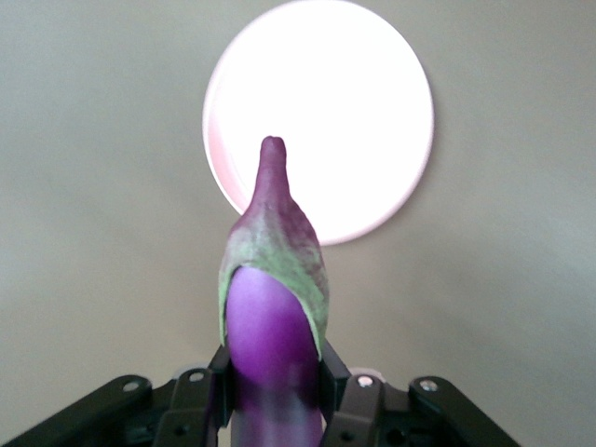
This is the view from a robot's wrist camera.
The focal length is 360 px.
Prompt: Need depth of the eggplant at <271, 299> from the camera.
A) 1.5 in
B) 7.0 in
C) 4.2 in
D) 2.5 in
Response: C) 4.2 in

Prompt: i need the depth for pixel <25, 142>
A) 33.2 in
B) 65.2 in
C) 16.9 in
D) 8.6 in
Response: C) 16.9 in

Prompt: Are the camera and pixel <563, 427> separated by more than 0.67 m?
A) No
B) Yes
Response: A) No

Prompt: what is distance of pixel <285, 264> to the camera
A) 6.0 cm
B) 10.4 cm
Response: B) 10.4 cm

